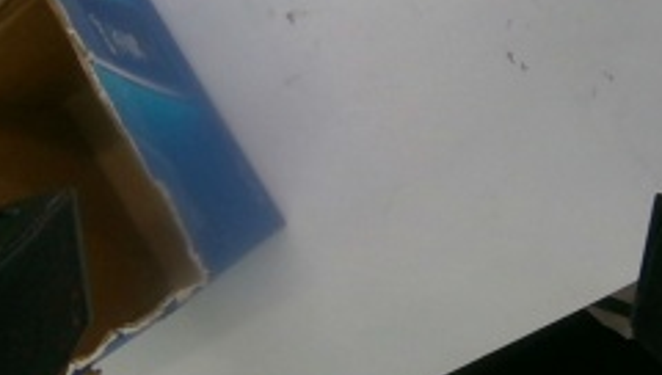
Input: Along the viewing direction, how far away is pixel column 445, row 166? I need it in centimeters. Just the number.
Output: 39.5
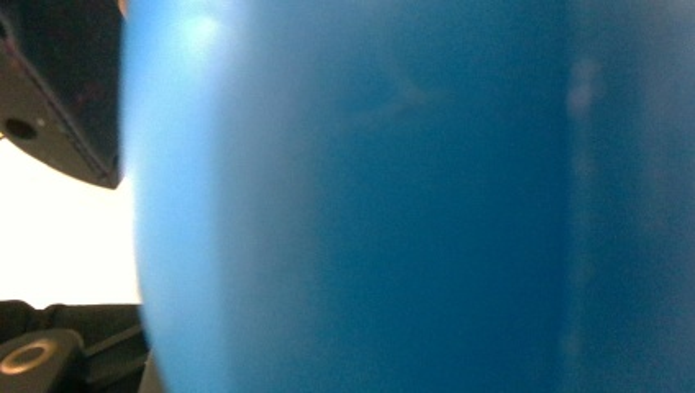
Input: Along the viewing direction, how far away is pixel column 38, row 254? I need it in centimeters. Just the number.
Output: 69.3
